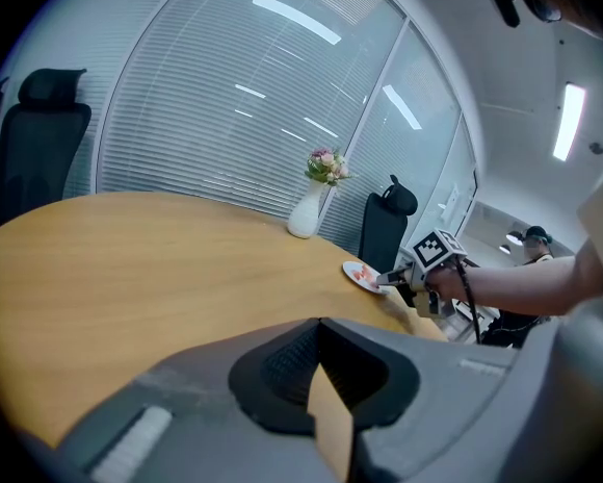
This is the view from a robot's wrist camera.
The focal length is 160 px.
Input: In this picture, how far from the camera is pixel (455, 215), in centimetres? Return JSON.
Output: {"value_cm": 169.6}
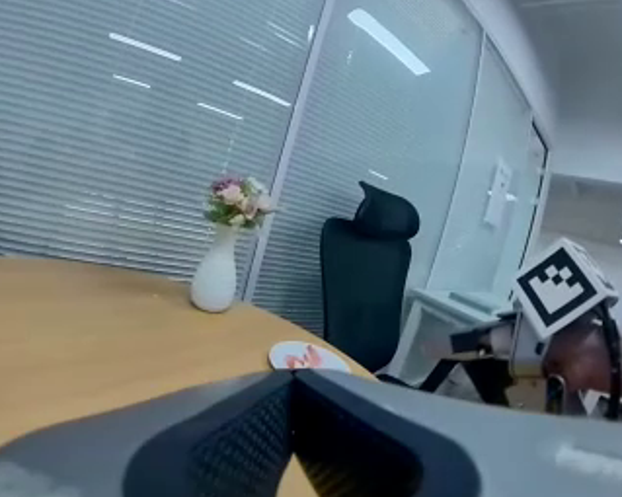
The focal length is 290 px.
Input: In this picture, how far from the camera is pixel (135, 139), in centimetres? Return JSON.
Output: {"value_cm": 63.5}
